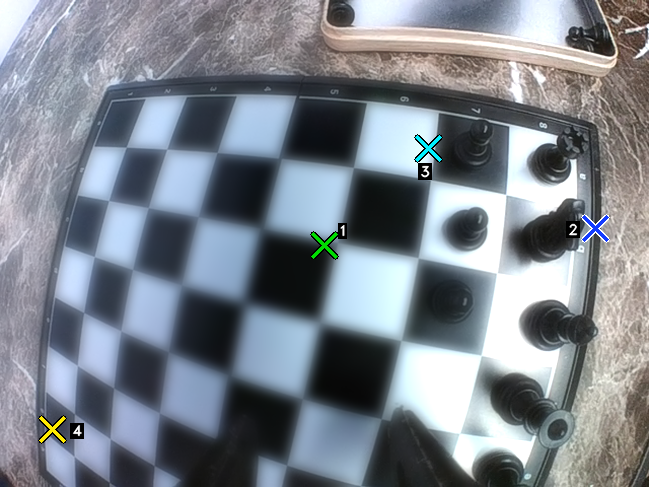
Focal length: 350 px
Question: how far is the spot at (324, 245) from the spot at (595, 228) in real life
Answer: Around 12 centimetres.

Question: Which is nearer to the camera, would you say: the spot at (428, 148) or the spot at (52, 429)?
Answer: The spot at (428, 148).

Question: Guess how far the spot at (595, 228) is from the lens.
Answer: Around 11 centimetres.

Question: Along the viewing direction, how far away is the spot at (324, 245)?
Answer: Around 14 centimetres.

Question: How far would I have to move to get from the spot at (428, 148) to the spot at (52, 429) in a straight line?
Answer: Around 27 centimetres.

